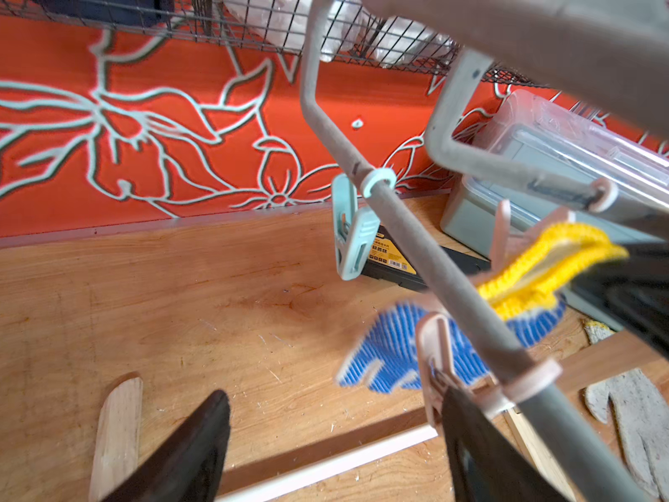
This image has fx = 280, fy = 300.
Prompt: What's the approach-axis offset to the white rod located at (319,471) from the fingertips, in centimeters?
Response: 8.8

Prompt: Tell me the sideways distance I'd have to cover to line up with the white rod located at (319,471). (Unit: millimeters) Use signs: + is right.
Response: -14

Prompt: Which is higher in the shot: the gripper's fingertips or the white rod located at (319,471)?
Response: the gripper's fingertips

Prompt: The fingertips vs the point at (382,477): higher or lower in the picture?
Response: higher

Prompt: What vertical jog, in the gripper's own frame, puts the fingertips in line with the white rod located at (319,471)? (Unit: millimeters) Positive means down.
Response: 221

